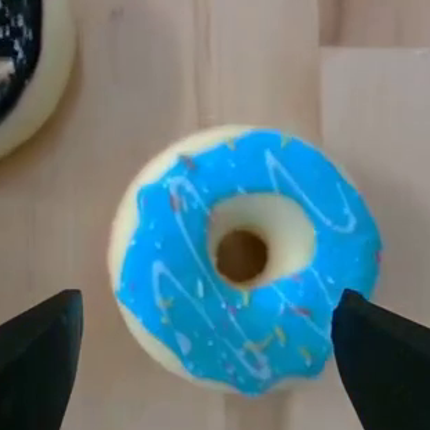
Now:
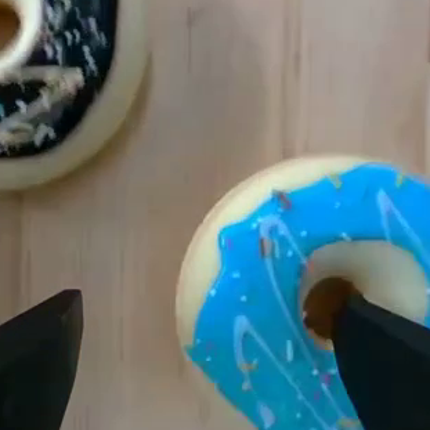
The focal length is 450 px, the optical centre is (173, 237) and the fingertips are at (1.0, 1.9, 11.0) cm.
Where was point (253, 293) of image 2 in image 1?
[166, 241]
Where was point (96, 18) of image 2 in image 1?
[23, 15]
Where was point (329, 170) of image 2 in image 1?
[227, 137]
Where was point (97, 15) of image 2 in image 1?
[24, 13]
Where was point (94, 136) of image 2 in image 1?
[30, 119]
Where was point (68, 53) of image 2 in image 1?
out of view
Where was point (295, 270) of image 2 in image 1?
[201, 220]
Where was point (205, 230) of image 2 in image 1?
[129, 193]
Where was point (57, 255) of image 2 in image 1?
[5, 224]
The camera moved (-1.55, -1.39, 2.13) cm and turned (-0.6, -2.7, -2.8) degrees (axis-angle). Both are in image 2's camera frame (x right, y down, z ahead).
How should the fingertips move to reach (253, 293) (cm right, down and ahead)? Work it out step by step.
In image 1: (166, 241)
Lens distortion: small
Without the rotation = (166, 241) rotated by (0.6, 2.7, 2.8) degrees = (187, 236)
Disparity in x = 187 - 253 = -66 px
Pixels from centre = 187 - 173 = 14 px
Depth = (focal length * move right - pixels from centre * move ahead) / disparity = (450 * (-1.55) - 14 * 2.13) / (-66) = (-697.5 - 29.82) / (-66) = -727.32 / (-66) = 11.0 cm
Right of the camera = (x - centre x) * depth / focal length = (253 - 173) * 11.0 / 450 = 2.0 cm
Down from the camera = (y - centre y) * depth / focal length = (293 - 237) * 11.0 / 450 = 1.4 cm
Offset = (right, down, depth) - fingertips = (2.0, 1.4, 11.0) - (1.0, 1.9, 11.0) = (1.0, -0.5, 0.0) cm
Between the fingers? yes
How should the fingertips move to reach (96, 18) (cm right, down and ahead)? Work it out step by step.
In image 1: (23, 15)
Lens distortion: small
Without the rotation = (23, 15) rotated by (0.6, 2.7, 2.8) degrees = (56, 6)
Disparity in x = 56 - 96 = -40 px
Pixels from centre = 56 - 173 = -117 px
Depth = (focal length * move right - pixels from centre * move ahead) / disparity = (450 * (-1.55) - (-117) * 2.13) / (-40) = (-697.5 - (-249.21)) / (-40) = -448.29 / (-40) = 11.2 cm
Right of the camera = (x - centre x) * depth / focal length = (96 - 173) * 11.2 / 450 = -1.9 cm
Down from the camera = (y - centre y) * depth / focal length = (18 - 237) * 11.2 / 450 = -5.5 cm
Offset = (right, down, depth) - fingertips = (-1.9, -5.5, 11.2) - (1.0, 1.9, 11.0) = (-2.9, -7.4, 0.2) cm
Between the fingers? no
